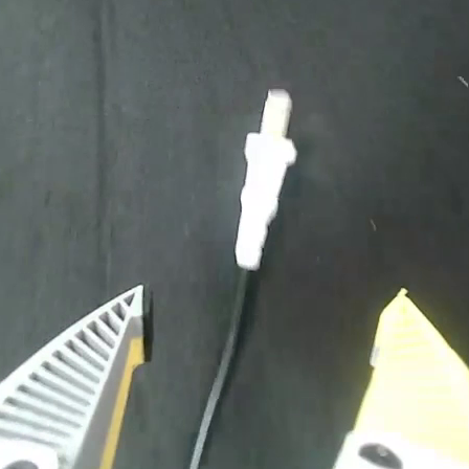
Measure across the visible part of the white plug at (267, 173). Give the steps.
Actual span ~ 6.3 cm
Opposite edges: (259, 267), (276, 90)
Span in pixels = sqrt((276 - 259)**2 + (267 - 90)**2) = 178 px
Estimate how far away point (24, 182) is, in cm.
18.0
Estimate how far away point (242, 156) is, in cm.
17.0
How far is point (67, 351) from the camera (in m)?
0.100
